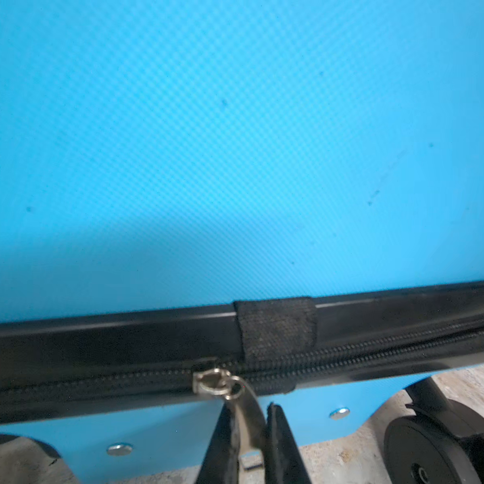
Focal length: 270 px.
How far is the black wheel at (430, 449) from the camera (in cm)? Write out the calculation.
Real size ~ 4.6 cm
Edge pixels: (384, 449), (463, 449)
Size in the image = 463 - 384 = 79 px
Distance = focal length * real size / size in the image = 270 * 4.6 / 79 = 15.7 cm
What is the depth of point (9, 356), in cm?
6.7
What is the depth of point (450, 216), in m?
0.069
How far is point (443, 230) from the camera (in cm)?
7.2
